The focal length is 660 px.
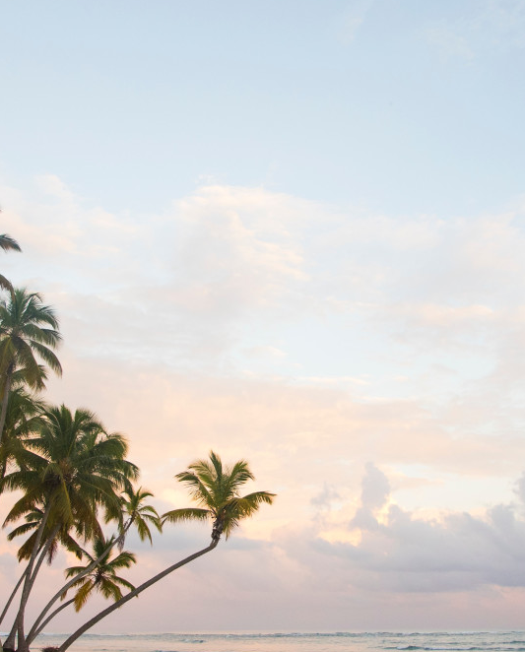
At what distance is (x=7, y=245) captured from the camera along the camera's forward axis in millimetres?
25677

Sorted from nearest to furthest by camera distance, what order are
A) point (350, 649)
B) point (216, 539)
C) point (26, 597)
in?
point (216, 539), point (26, 597), point (350, 649)

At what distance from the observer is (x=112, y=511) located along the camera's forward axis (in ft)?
84.3

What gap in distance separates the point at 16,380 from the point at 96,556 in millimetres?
10089

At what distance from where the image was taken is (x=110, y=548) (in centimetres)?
2430

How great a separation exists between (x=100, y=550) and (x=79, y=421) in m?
9.21

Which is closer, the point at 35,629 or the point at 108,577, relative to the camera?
the point at 35,629

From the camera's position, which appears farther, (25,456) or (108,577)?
(108,577)

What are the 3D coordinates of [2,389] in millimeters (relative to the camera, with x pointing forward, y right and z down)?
(27388, -10704, 2659)

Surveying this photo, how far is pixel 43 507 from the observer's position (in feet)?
90.9

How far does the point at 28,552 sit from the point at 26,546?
0.92 feet

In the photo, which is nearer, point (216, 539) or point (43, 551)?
point (216, 539)

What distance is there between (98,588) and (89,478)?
1045 centimetres

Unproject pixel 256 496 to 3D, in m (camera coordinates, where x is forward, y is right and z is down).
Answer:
(22.47, -0.20, 5.92)

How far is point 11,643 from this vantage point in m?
30.6

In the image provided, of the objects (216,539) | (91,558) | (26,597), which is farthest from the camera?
(91,558)

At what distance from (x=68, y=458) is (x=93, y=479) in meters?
1.22

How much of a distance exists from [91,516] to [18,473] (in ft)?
10.7

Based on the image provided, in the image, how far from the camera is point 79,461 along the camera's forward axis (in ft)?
81.5

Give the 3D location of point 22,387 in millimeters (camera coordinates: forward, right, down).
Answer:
(30689, -11093, 2889)

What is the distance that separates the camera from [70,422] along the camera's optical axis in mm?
25692

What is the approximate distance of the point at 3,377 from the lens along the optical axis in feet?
88.3

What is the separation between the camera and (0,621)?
91.0ft
